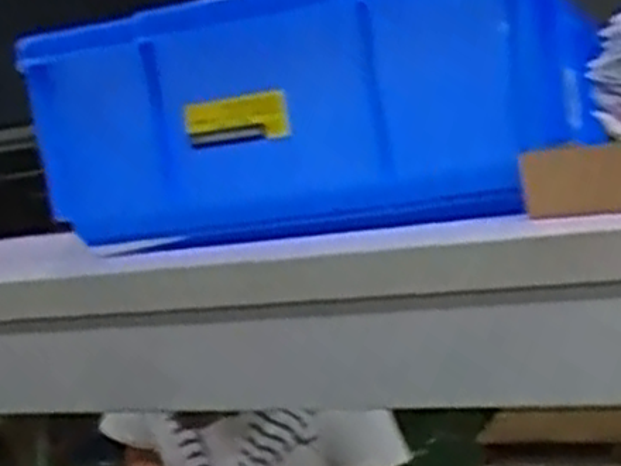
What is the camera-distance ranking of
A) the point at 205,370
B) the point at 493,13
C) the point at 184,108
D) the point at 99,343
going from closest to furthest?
the point at 493,13, the point at 184,108, the point at 99,343, the point at 205,370

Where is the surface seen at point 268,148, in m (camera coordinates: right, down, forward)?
(-0.019, -0.038, 0.455)

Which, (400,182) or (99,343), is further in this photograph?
(99,343)

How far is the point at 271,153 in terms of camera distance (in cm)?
45.5

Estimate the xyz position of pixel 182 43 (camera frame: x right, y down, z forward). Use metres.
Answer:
(-0.057, -0.085, 0.452)

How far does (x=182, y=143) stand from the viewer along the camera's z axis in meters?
0.470

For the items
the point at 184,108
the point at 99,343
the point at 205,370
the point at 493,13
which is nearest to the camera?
the point at 493,13

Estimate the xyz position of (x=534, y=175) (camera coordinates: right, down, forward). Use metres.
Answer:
(0.085, -0.022, 0.379)

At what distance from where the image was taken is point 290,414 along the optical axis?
1.352m

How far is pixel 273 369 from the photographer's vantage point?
1.436 meters

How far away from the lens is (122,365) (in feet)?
3.696

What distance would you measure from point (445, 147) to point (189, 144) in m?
0.118

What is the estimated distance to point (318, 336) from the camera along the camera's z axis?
57.76 inches

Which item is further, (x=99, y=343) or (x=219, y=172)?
(x=99, y=343)

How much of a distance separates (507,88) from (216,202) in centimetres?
14.5

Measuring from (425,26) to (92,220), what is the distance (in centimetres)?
18.2

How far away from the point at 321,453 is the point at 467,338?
39.4 centimetres

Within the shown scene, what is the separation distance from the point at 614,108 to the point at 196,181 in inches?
7.55

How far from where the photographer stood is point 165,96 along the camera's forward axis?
0.464 metres

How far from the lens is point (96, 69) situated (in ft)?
1.538

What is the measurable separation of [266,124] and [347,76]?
42 millimetres

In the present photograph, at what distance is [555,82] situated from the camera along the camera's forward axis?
0.482m

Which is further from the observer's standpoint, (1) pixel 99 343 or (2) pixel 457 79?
(1) pixel 99 343
